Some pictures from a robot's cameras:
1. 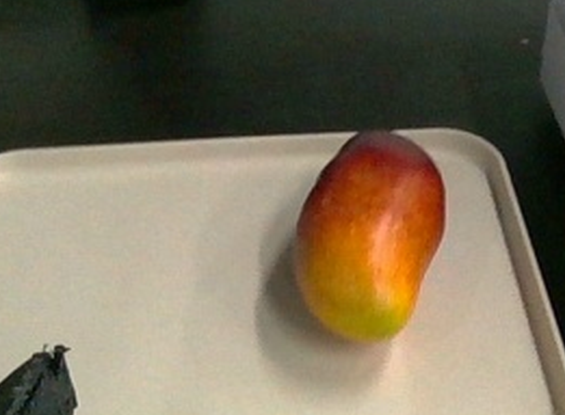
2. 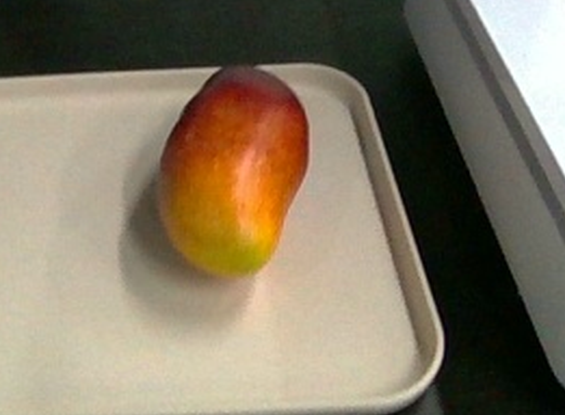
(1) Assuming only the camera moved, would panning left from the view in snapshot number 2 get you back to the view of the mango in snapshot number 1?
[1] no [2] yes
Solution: 2
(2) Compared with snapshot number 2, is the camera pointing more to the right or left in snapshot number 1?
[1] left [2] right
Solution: 1
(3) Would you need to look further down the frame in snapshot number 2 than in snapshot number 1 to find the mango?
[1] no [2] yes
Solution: 1
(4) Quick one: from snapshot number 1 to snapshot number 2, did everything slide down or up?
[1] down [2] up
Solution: 2
